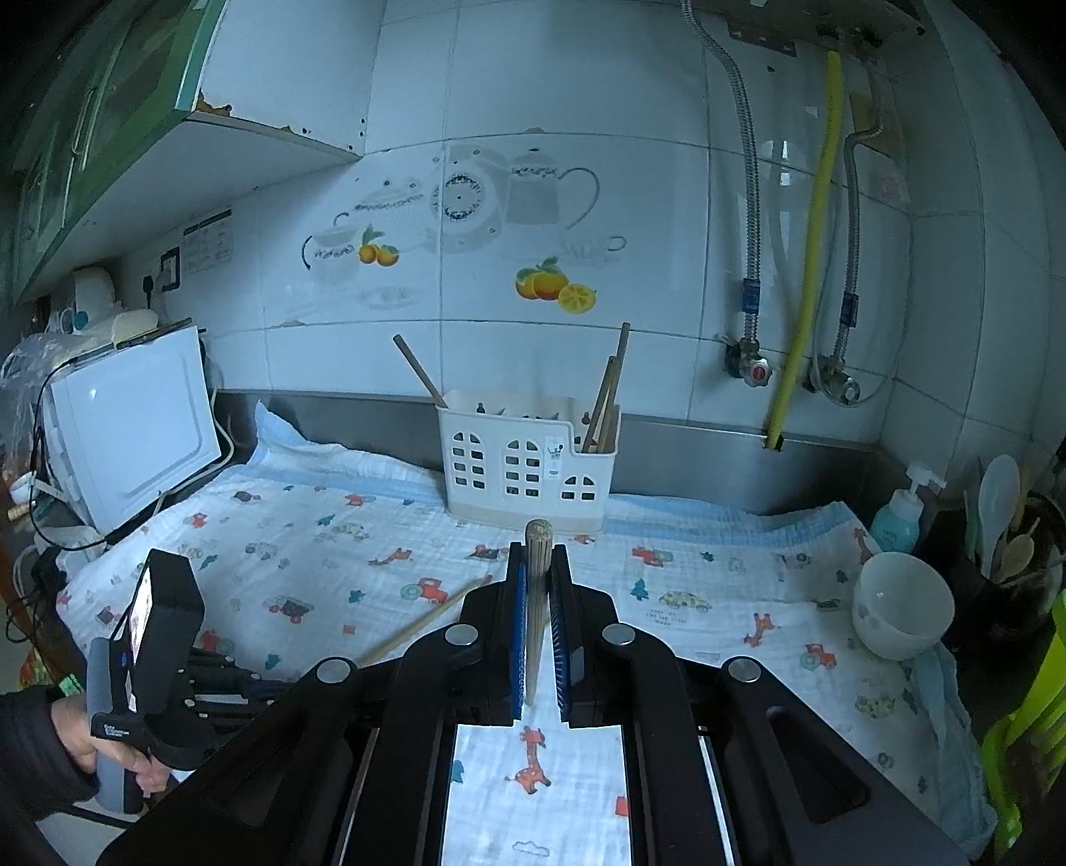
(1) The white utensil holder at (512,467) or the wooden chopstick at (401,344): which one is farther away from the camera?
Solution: white utensil holder
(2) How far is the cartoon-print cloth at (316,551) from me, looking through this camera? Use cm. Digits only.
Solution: 40.6
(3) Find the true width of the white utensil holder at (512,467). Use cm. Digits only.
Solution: 18.7
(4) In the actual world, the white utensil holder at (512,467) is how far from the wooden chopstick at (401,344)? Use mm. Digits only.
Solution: 173
